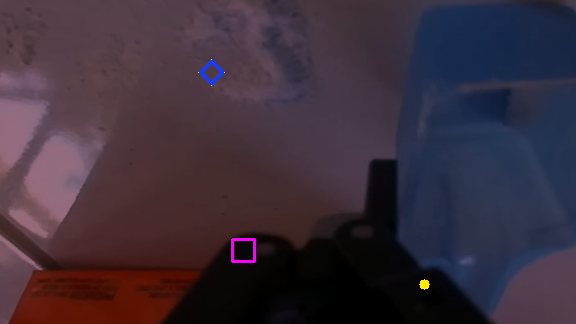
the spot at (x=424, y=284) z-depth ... 9.8 cm
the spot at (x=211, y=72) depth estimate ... 21.5 cm
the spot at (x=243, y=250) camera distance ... 11.8 cm
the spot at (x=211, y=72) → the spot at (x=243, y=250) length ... 10.9 cm
